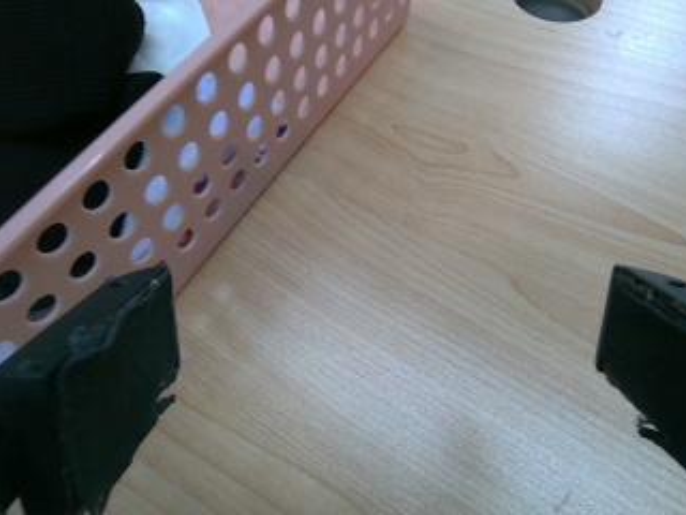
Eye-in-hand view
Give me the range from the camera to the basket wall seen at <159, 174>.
5.4 in
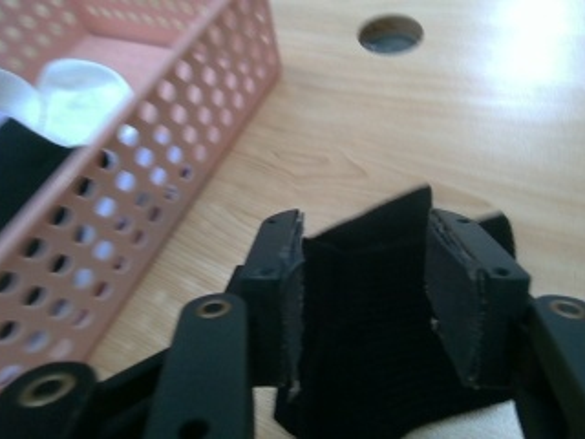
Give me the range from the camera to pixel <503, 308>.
2.7 in
